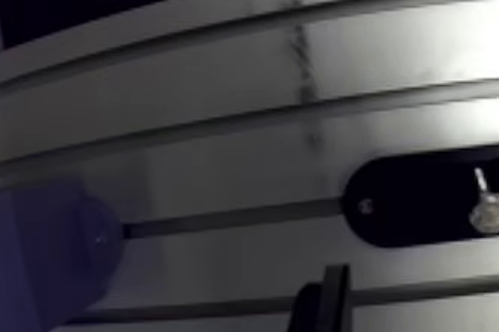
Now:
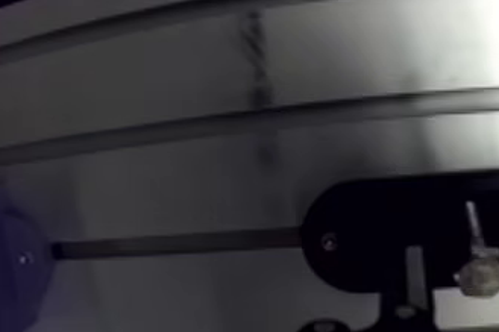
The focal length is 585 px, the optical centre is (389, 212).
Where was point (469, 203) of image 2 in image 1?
[477, 170]
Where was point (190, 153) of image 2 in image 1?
[248, 141]
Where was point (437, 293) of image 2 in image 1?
[455, 248]
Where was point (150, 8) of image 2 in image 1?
[211, 24]
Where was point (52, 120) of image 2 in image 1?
[125, 119]
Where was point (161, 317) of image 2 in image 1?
[222, 283]
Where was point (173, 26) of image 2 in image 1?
[232, 38]
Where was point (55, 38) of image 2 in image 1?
[126, 51]
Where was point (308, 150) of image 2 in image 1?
[347, 135]
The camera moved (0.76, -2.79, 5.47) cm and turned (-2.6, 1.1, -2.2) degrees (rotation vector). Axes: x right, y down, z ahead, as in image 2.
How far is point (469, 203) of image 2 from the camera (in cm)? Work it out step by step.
In image 1: (477, 170)
Lens distortion: small
Corrected for the turn = (477, 170) rotated by (2.6, -1.1, 2.2) degrees = (468, 147)
Parallax in y = 147 − 203 = -56 px
Pixels from centre = 147 − 212 = -65 px
Depth = (focal length × move down − pixels from centre × move ahead) / parallax = (585 × (-2.79) − (-65) × 5.47) / (-56) = (-1632.15 − (-355.55)) / (-56) = -1276.6 / (-56) = 22.8 cm
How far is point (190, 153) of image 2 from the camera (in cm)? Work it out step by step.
In image 1: (248, 141)
Lens distortion: too large to triangulate
Estimated depth ≈ 23.6 cm
